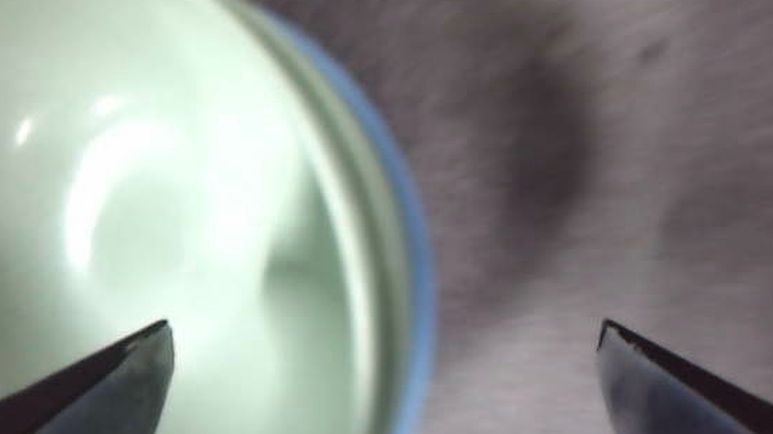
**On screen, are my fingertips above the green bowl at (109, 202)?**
No.

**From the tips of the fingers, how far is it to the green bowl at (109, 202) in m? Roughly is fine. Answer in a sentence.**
Distance is 0.10 m.

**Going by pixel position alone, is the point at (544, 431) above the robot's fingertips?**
No.

